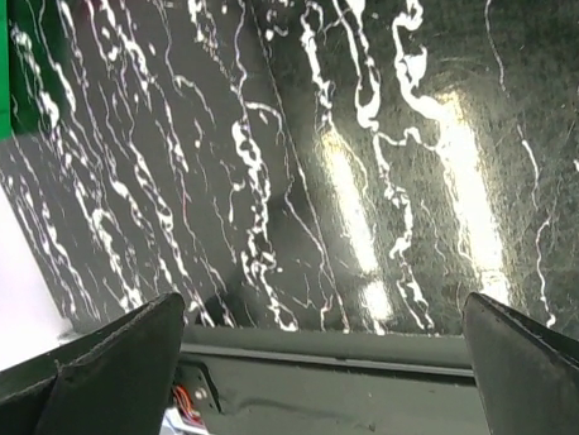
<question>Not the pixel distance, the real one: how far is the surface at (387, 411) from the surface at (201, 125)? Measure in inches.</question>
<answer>12.3</answer>
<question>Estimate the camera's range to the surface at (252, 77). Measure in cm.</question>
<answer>40.9</answer>
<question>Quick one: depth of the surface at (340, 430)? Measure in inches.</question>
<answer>19.1</answer>
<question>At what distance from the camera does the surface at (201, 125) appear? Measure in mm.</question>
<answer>466</answer>
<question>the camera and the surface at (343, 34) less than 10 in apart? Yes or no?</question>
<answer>No</answer>
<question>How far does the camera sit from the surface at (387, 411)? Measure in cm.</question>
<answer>43.6</answer>
